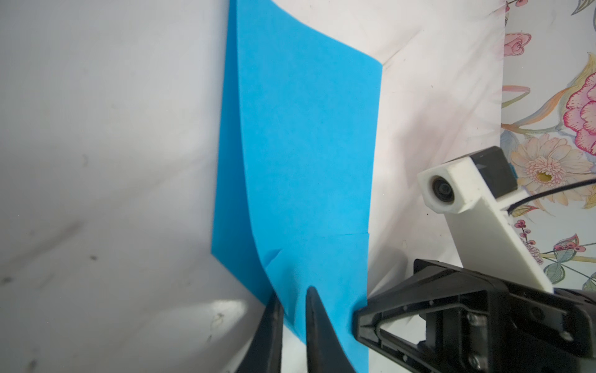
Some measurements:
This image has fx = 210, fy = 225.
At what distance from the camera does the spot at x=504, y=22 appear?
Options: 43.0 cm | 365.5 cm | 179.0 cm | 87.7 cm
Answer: 43.0 cm
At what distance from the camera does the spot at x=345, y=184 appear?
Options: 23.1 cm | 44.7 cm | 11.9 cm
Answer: 11.9 cm
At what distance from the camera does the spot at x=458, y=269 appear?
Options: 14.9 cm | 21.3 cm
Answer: 14.9 cm
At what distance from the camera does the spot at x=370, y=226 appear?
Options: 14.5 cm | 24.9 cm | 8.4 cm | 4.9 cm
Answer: 14.5 cm
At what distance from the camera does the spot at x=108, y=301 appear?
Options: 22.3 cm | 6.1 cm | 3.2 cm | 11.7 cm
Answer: 6.1 cm
